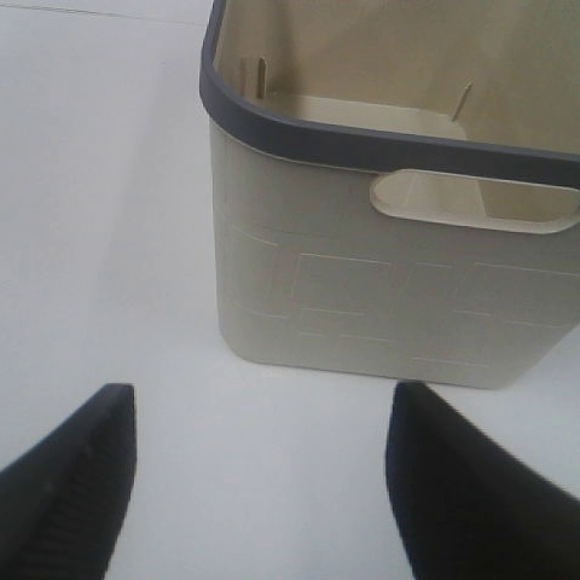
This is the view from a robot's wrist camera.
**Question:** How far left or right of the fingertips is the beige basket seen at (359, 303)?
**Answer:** 5.8 centimetres to the right

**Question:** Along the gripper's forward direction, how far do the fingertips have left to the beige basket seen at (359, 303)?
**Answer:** 20.5 centimetres

